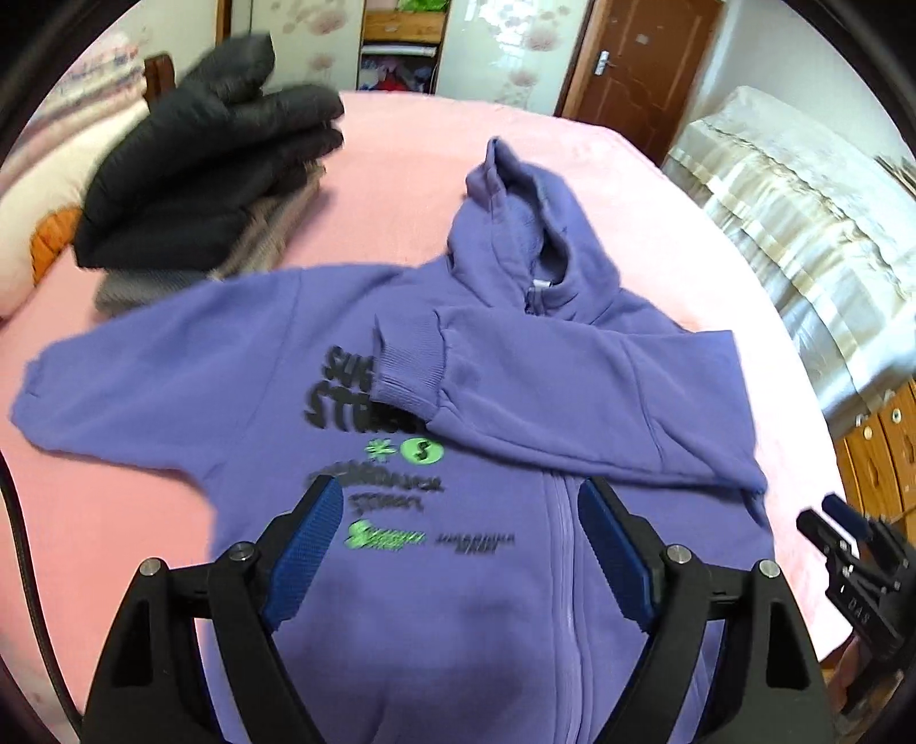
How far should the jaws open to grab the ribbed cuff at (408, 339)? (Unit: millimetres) 52
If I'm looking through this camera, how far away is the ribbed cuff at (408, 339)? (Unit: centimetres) 27.7
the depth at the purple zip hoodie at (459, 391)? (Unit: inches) 10.1
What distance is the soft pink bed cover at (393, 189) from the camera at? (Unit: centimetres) 47.3
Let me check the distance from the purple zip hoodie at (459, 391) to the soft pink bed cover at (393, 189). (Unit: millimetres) 387
